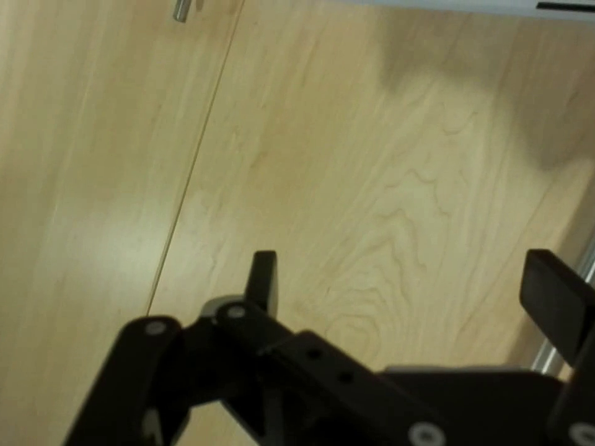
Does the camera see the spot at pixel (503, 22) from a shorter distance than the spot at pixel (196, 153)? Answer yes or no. Yes
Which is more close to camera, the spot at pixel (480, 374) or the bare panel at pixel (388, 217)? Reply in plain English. The spot at pixel (480, 374), it seems.
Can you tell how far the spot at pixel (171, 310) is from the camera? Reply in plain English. The depth is 43.2 centimetres.
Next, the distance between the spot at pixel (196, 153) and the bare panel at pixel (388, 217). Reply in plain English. Looks like 22.9 centimetres.
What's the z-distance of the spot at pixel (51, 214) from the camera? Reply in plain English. The depth is 69.3 centimetres.
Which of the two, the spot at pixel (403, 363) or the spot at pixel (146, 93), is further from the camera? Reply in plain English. Looks like the spot at pixel (146, 93).
